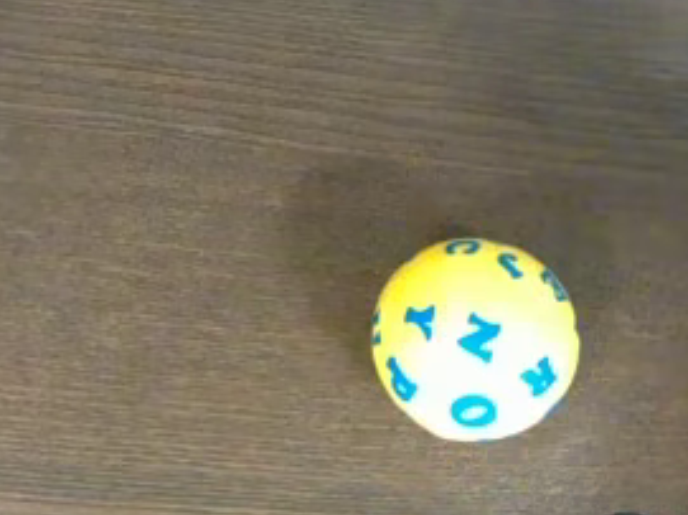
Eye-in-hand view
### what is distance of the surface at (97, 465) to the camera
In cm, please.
Approx. 28.6 centimeters

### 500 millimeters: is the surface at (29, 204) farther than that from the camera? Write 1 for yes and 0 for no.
0

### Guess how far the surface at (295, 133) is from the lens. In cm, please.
Approx. 33.1 centimeters

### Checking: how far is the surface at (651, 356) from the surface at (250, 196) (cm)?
Approx. 16.3 centimeters

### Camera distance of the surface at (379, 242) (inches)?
Approx. 12.8 inches

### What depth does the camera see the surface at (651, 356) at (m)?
Approx. 0.331 meters

